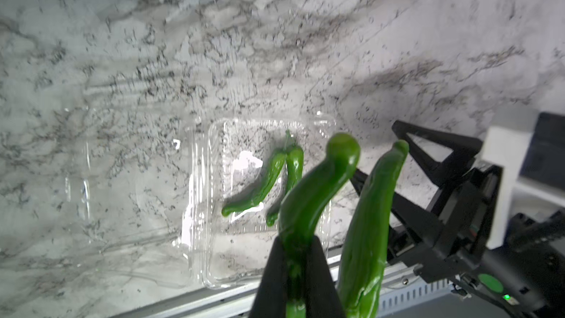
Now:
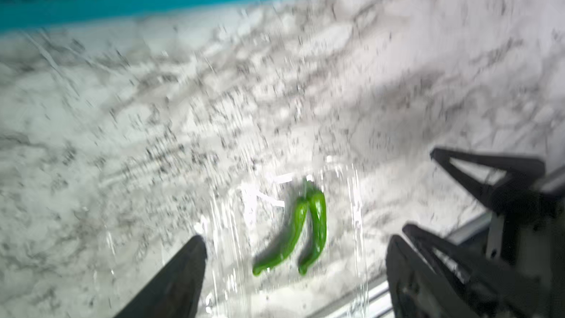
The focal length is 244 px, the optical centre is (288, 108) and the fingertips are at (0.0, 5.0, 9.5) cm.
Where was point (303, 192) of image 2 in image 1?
[283, 145]
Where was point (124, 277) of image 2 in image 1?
[95, 188]
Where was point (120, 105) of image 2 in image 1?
[117, 16]
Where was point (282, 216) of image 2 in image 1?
[259, 165]
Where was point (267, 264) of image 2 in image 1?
[236, 207]
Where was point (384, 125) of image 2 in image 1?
[374, 100]
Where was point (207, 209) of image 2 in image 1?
[188, 141]
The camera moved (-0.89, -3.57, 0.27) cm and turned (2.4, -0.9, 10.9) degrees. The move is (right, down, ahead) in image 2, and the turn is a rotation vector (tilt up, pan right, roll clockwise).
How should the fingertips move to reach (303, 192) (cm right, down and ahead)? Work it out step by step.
Same point in image 1: (283, 145)
Lens distortion: small, but non-square pixels can throw off triangulation
Estimated depth: about 28.3 cm
Right of the camera: about 1.7 cm
Down from the camera: about 9.1 cm
From the fingertips = (right, down, depth) - fingertips = (1.7, 9.1, 28.3) - (0.0, 5.0, 9.5) = (1.7, 4.1, 18.8) cm
If I closed now, would that point be between the fingertips? no
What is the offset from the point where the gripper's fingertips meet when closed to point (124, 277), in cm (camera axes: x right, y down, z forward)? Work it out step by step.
Same point in image 1: (95, 188)
Lens distortion: small, but non-square pixels can throw off triangulation
Estimated depth: about 24.4 cm
Right of the camera: about -16.6 cm
Down from the camera: about 15.9 cm
From the fingertips = (right, down, depth) - fingertips = (-16.6, 15.9, 24.4) - (0.0, 5.0, 9.5) = (-16.6, 10.9, 14.9) cm
If I closed now, would that point be between the fingertips? no
